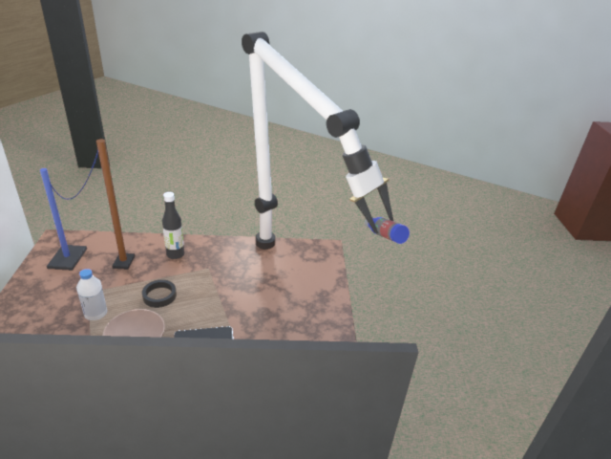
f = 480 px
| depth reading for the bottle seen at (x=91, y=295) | 1.3 m |
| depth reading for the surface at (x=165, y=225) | 1.5 m |
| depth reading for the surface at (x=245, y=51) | 1.4 m |
